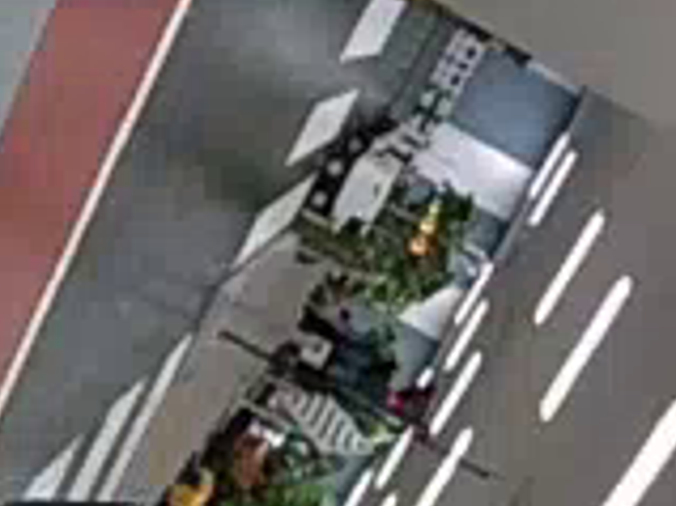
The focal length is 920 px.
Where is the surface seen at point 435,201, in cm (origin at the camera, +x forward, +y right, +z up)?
(769.8, 83.6, 42.8)

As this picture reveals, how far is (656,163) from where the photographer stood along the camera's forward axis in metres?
6.971

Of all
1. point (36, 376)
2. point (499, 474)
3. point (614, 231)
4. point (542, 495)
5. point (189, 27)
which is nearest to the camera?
point (189, 27)

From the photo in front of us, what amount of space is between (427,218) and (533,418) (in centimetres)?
205.3

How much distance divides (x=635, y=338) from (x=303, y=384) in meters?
3.284

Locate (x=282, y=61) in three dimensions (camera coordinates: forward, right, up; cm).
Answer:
(454.0, -25.1, 92.8)

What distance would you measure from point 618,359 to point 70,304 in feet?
10.871

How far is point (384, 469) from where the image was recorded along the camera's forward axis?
26.288 ft

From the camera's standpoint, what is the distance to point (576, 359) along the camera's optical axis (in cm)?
611.6

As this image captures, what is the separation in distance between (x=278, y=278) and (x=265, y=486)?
70.29 inches

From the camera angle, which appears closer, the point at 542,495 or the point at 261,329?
the point at 542,495

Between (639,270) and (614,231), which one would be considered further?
(614,231)

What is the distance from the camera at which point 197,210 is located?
4593mm

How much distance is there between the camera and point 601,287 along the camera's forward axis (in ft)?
21.999

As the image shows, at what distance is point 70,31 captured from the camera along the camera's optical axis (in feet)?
9.898

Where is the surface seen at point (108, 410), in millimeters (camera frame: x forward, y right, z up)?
(5064, -1173, -824)

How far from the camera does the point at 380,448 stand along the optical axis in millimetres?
7945

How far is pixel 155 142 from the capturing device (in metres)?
3.530

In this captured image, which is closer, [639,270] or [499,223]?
[639,270]

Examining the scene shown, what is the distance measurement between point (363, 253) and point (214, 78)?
406.3 cm

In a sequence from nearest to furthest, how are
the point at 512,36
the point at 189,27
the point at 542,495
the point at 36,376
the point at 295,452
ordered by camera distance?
the point at 512,36 < the point at 189,27 < the point at 36,376 < the point at 542,495 < the point at 295,452

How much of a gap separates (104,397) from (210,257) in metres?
0.967

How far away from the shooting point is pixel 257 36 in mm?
3959
